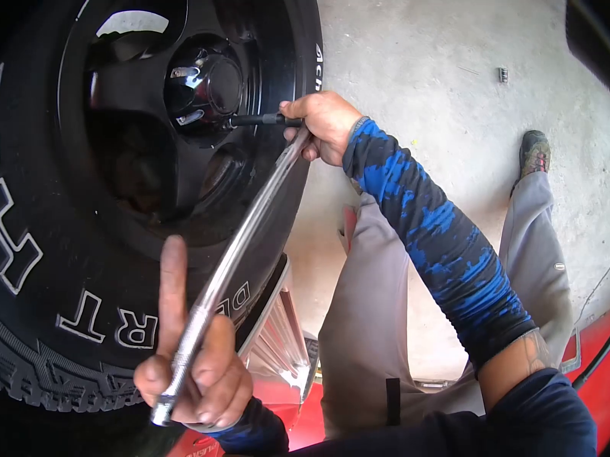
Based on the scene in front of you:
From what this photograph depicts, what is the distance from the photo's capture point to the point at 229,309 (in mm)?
273

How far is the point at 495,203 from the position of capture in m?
0.596

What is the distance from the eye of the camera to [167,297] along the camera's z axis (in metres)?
0.145

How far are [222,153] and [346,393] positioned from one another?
52.4 centimetres

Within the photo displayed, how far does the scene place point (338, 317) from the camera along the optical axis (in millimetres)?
438

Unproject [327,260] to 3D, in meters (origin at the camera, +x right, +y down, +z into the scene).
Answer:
(0.106, 0.150, 1.083)

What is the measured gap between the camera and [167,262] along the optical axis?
0.478ft

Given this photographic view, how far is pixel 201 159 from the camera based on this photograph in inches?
11.09

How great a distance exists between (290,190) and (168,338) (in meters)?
0.350

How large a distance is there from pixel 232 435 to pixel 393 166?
338 millimetres

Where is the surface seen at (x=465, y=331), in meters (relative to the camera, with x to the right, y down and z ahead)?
(0.183, 0.114, 0.201)

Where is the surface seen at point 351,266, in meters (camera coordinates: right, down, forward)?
(0.109, 0.091, 0.545)

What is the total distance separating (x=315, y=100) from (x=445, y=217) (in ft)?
0.591

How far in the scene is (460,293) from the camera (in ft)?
0.673

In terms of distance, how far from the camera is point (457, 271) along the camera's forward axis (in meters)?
0.202

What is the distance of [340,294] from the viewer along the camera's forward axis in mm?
500
